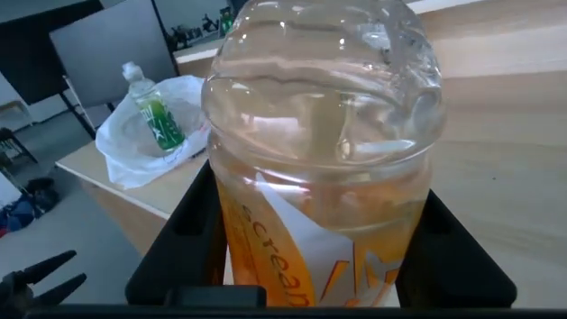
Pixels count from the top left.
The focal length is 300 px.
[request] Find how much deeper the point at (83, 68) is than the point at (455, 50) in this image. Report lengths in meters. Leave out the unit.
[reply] 0.603
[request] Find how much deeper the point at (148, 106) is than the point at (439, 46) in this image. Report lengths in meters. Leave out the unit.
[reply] 0.124
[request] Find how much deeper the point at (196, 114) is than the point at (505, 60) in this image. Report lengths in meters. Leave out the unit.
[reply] 0.291
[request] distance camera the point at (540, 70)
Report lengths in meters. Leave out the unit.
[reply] 0.475
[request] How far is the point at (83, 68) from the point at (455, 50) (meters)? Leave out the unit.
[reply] 1.252
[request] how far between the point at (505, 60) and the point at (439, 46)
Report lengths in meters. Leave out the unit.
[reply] 0.107
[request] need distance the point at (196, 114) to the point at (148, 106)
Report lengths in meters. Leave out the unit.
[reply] 0.142
